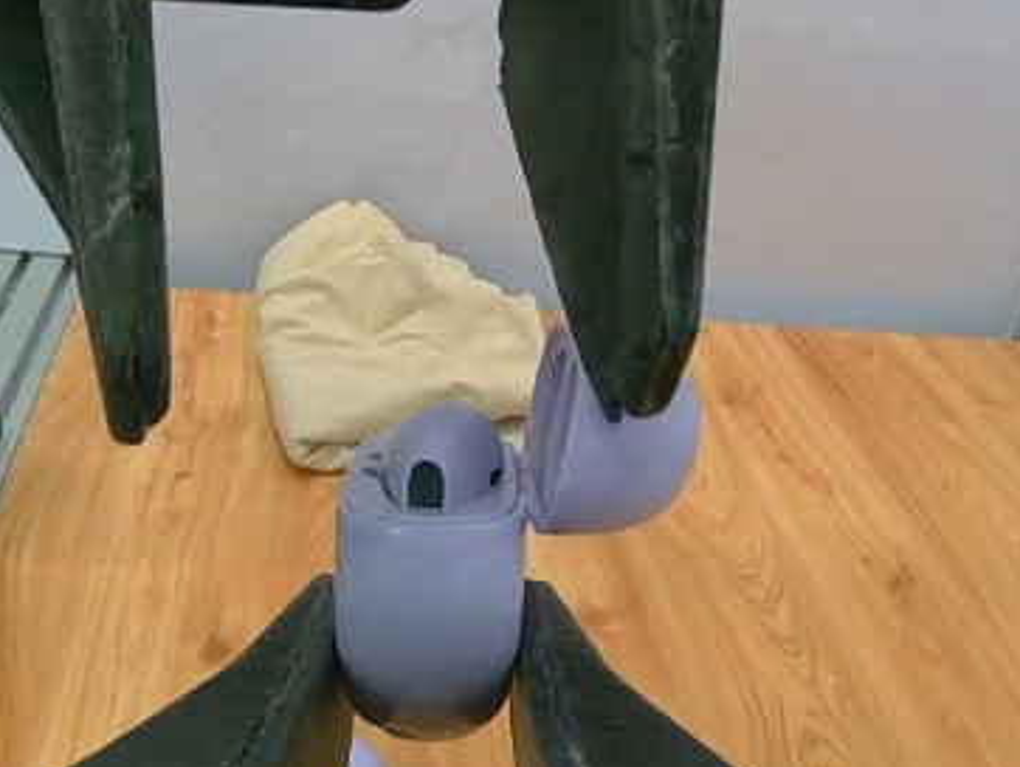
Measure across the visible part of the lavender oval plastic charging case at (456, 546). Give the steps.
Physical size ≈ 4.0 cm
Edge pixels: (348, 677), (591, 384)
Size in pixels = √((591 - 348)² + (677 - 384)²) = 381 px
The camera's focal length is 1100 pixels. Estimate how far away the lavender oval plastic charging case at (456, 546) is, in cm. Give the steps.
Depth = focal length × physical size / size in pixels = 1100 × 4.0 / 381 = 11.5 cm
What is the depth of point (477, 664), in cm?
11.3
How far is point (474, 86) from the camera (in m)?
0.725
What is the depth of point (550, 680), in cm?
10.5
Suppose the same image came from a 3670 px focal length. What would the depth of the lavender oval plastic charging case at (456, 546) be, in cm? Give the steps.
Depth = focal length × physical size / size in pixels = 3670 × 4.0 / 381 = 38.5 cm
